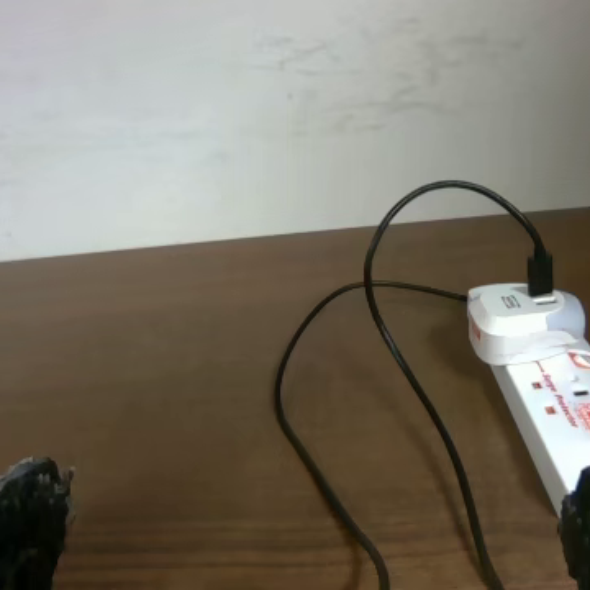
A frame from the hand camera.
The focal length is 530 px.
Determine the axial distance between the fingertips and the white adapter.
I'd say 16.6 cm.

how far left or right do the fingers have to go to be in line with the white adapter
Estimate: 14.4 cm to the right.

